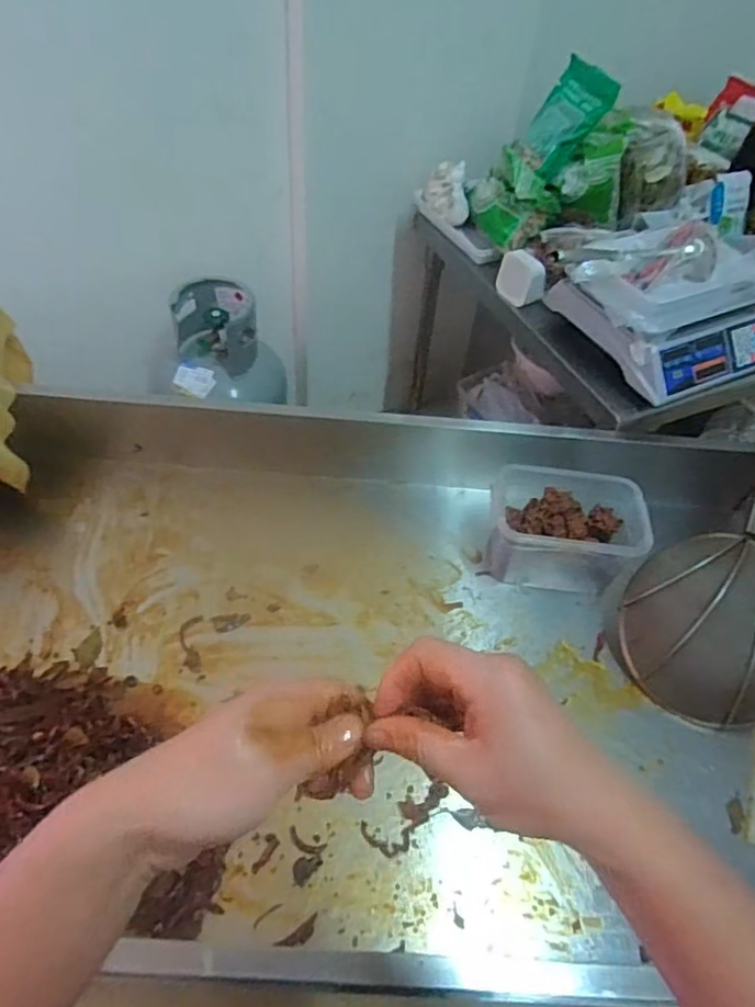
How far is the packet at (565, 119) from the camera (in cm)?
123.1
